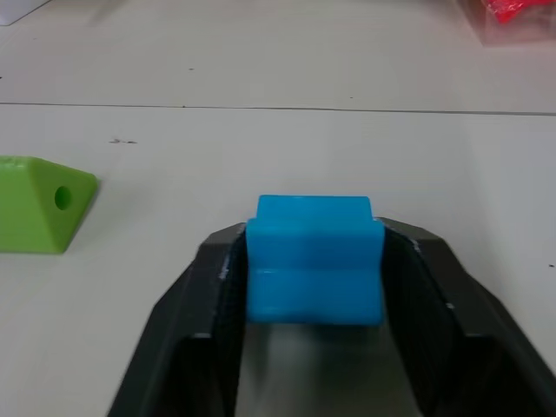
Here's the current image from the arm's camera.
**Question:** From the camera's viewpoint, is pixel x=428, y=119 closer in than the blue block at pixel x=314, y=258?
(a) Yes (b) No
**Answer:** b

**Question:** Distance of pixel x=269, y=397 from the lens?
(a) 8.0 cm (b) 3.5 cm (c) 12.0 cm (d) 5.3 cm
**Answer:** a

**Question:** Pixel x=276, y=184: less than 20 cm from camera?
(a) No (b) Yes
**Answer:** b

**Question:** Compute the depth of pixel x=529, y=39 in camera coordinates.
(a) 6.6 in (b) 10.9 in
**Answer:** a

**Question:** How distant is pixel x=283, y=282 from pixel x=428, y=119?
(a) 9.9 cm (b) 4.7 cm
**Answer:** a

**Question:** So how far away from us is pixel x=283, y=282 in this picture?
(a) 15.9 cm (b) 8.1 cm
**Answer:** b

